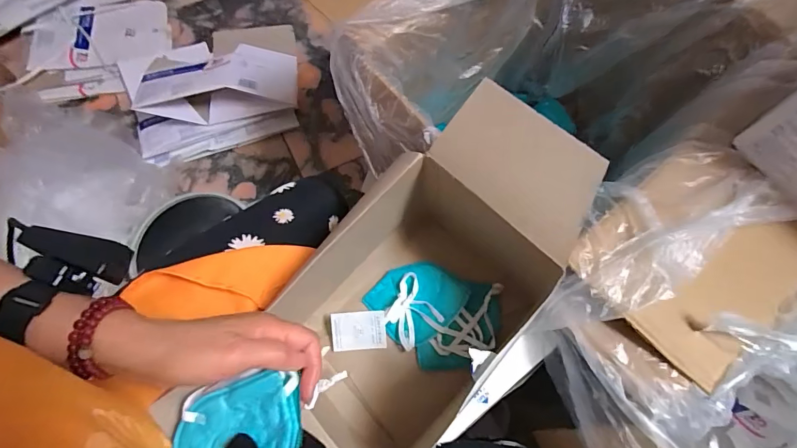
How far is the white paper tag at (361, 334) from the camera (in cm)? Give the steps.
Endpoints: (330, 331), (386, 331)
Real size ≈ 7.3 cm
Size in pixels = 386 − 330 = 56 px
Focal length ≈ 400 px
Depth = focal length × real size / size in pixels = 400 × 7.3 / 56 = 52.1 cm
